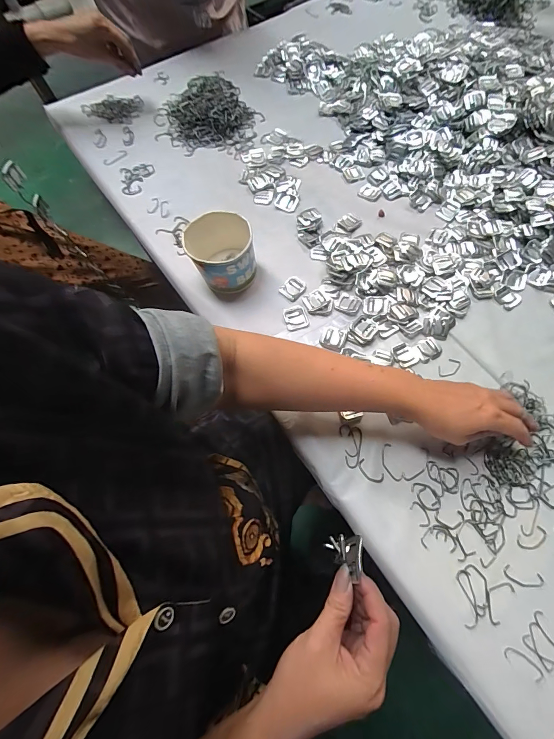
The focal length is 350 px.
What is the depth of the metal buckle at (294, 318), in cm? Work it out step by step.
Endpoints: (292, 306), (299, 330)
Actual size ≈ 3.6 cm
Apparent size = √((299 − 292)² + (330 − 306)²) = 25 px
Depth = focal length × actual size ÷ apparent size = 350 × 3.6 ÷ 25 = 50.4 cm
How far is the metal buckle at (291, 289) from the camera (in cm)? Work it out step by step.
Endpoints: (301, 279), (284, 298)
Actual size ≈ 3.7 cm
Apparent size = √((301 − 284)² + (298 − 279)²) = 25 px
Depth = focal length × actual size ÷ apparent size = 350 × 3.7 ÷ 25 = 51.8 cm
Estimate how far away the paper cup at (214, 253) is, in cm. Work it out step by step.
Endpoints: (219, 211), (219, 294)
Actual size ≈ 11.8 cm
Apparent size = 294 − 211 = 83 px
Depth = focal length × actual size ÷ apparent size = 350 × 11.8 ÷ 83 = 49.8 cm
